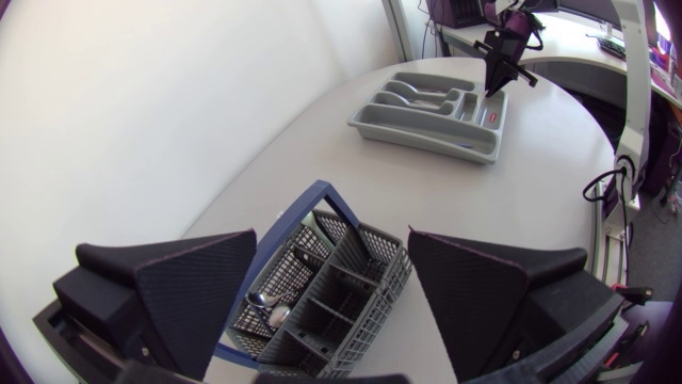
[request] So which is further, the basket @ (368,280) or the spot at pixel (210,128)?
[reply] The spot at pixel (210,128)
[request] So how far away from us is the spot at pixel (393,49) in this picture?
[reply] 119.0 centimetres
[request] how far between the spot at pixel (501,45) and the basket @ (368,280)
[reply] 43.6 centimetres
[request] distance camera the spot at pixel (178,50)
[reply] 49.0 centimetres
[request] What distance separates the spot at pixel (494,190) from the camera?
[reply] 37.1 centimetres
